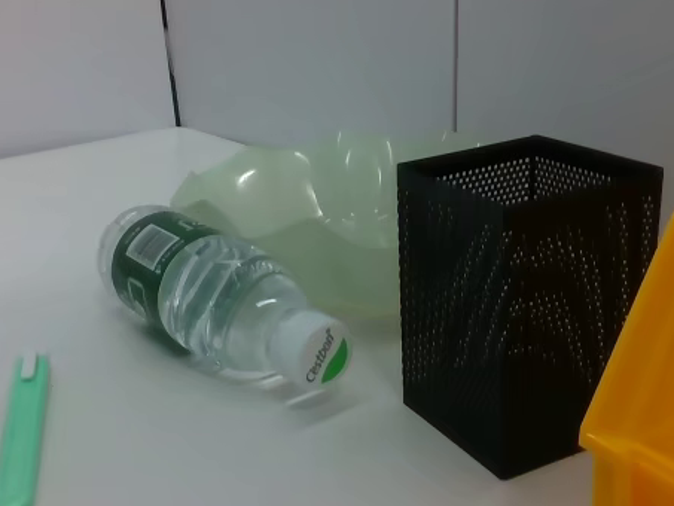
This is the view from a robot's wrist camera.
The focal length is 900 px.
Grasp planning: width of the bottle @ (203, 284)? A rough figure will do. 6 centimeters
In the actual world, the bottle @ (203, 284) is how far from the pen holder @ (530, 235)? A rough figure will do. 17 centimeters
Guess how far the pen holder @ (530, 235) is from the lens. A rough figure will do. 31 centimeters
